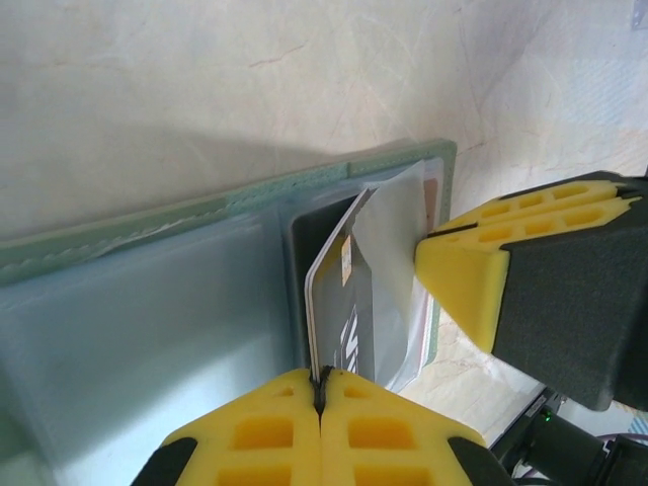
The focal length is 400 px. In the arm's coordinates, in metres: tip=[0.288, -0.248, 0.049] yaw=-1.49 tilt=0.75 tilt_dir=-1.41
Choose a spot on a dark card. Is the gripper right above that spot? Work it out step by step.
Dark card: pixel (339, 304)
Where the gripper would land: (249, 338)
Offset right in the picture ≈ 0.018 m
Offset up in the picture ≈ 0.012 m
Picture right, in the arm's axes = (cos(yaw), sin(yaw)) = (cos(-1.49), sin(-1.49)) = (0.081, -0.997)
Picture up, in the arm's axes = (-sin(yaw), cos(yaw)) = (0.997, 0.081)
Move = offset right × picture right + offset up × picture up = 0.018 × (0.081, -0.997) + 0.012 × (0.997, 0.081) = (0.013, -0.017) m
Target = tip + move = (0.288, -0.248) + (0.013, -0.017) = (0.301, -0.265) m
Distance to move = √(0.013² + (-0.017)²) = 0.021 m
Lined up (within 0.02 m)? 0.021 ≥ 0.02, so no
